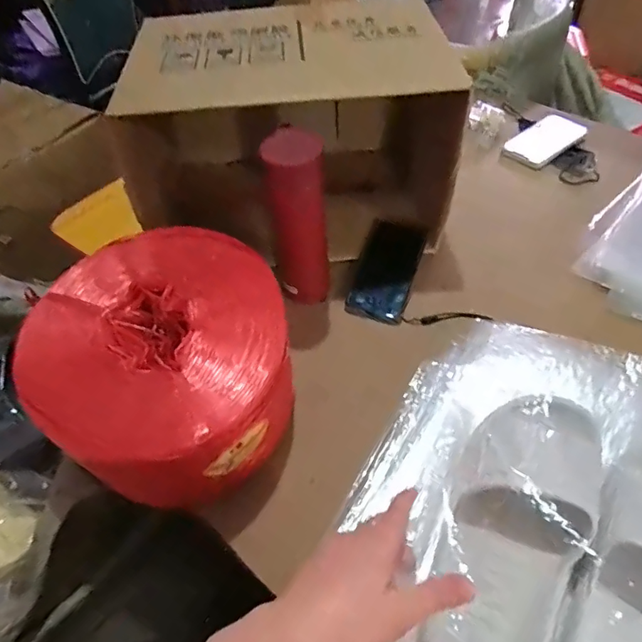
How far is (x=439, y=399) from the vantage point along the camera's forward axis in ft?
1.754

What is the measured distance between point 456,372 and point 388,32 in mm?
451

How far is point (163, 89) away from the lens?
1.988 feet

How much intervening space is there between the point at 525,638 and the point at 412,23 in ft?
2.290

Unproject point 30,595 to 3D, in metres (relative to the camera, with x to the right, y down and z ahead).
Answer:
(-0.286, 0.270, 0.489)

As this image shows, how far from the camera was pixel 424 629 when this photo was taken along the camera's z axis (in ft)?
1.240

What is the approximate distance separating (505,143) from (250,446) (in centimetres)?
73.1

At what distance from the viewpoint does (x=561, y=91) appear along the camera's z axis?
4.610 feet

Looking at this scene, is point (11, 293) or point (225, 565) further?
point (11, 293)

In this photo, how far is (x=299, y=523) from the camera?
51.1 centimetres

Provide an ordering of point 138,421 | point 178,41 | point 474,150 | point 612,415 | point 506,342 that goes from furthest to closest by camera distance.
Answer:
point 474,150 → point 178,41 → point 506,342 → point 612,415 → point 138,421

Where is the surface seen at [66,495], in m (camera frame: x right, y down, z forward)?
(-0.265, 0.182, 0.519)

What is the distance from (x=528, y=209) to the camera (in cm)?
81.3

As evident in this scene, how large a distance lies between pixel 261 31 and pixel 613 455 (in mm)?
658

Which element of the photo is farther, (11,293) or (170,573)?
(11,293)

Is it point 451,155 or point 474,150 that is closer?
point 451,155

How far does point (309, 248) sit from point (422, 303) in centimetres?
17.2

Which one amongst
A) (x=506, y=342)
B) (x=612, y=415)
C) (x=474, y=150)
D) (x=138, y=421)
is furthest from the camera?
(x=474, y=150)

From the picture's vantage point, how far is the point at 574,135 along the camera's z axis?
909 millimetres

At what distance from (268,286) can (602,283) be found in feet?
1.486

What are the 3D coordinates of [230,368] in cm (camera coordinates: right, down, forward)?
(-8.6, 4.5, 47.0)

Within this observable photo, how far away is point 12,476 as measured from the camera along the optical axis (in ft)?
1.851

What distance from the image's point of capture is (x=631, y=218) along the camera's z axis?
0.737 m
